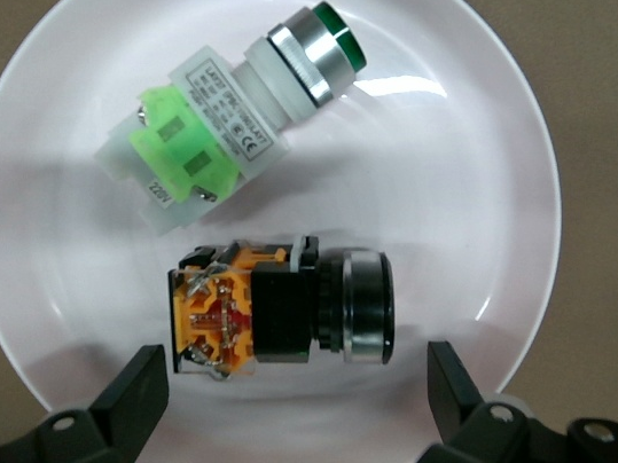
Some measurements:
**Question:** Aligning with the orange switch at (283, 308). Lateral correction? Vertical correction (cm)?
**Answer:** 0.2 cm left; 2.8 cm up

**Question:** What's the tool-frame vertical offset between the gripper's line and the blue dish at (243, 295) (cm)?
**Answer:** not in view

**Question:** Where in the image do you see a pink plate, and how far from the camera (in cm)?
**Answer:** (472, 108), 14.6 cm

